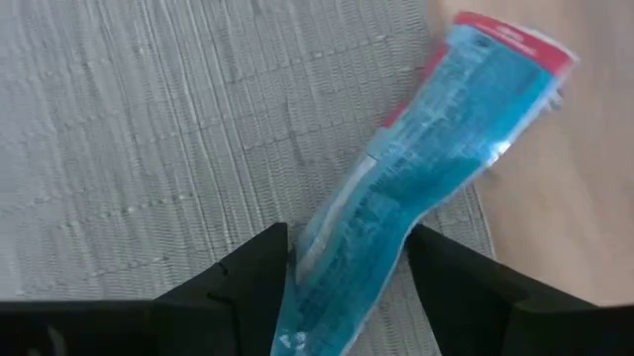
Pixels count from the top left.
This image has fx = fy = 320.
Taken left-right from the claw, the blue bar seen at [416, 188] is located 2 cm to the right.
